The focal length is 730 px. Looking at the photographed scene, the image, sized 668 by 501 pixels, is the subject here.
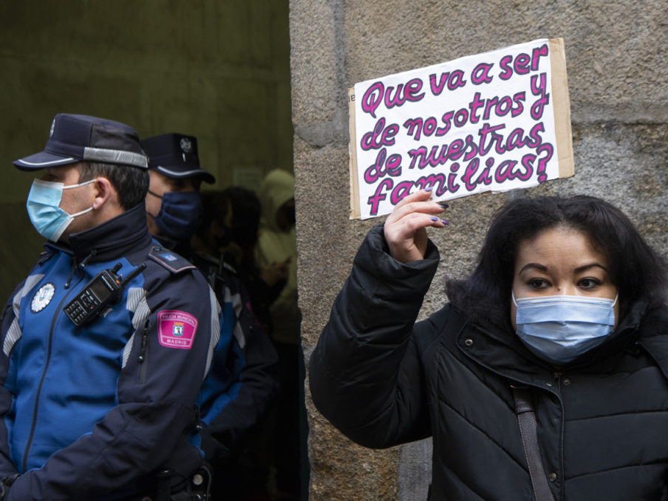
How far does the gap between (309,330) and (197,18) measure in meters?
3.60

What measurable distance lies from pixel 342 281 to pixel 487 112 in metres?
0.95

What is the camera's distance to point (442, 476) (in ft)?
5.04

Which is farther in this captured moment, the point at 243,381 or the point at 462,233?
the point at 243,381

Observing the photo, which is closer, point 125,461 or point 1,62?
point 125,461

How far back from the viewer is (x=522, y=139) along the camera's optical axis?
5.22 ft

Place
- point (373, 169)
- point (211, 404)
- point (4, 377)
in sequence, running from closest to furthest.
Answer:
1. point (373, 169)
2. point (4, 377)
3. point (211, 404)

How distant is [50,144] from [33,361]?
2.19ft

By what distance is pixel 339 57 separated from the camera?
2.45 metres

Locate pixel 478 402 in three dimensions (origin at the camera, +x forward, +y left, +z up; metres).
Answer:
(1.51, -0.30, -0.31)

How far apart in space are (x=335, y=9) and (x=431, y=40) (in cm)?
40

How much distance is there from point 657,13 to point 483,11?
490 mm

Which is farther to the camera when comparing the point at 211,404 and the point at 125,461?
the point at 211,404

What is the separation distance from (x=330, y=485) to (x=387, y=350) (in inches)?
45.5

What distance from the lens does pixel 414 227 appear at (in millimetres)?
1445

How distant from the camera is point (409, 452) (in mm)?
2343

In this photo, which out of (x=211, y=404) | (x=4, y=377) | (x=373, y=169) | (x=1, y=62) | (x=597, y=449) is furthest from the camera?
(x=1, y=62)

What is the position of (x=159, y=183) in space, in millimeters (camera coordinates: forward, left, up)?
(3010, 715, 275)

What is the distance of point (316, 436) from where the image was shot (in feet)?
8.21

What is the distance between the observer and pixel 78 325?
1997mm

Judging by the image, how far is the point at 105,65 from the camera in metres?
5.05

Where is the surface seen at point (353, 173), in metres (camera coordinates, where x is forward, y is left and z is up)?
(1.77, -0.05, 0.19)

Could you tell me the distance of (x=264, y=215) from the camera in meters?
4.64
